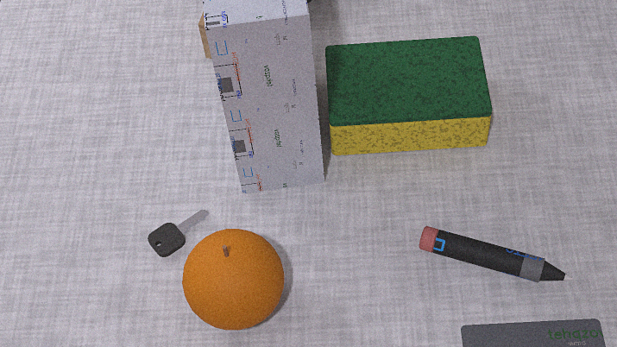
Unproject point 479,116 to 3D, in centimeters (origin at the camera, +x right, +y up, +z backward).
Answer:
(11.6, 3.8, -59.8)

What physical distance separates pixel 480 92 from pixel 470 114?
0.019 metres

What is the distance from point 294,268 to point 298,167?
0.228 feet

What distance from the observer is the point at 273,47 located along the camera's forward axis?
504 mm

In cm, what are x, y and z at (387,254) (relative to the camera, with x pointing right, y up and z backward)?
(5.2, -5.3, -58.1)

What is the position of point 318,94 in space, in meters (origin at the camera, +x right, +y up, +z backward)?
(0.008, 0.059, -0.665)

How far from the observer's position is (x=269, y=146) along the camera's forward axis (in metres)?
0.577

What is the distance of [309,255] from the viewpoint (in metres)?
0.585

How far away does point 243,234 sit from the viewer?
53.5 centimetres

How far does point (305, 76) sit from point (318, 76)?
150 mm

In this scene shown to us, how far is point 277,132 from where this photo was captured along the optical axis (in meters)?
0.566

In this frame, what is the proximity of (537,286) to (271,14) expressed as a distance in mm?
241

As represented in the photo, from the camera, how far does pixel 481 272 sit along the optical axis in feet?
1.865

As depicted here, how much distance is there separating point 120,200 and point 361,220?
0.169 metres

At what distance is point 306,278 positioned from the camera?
1.885 feet

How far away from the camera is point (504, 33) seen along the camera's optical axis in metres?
0.689

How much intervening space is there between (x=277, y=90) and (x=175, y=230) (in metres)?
0.131

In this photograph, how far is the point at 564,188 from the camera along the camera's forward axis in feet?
1.973
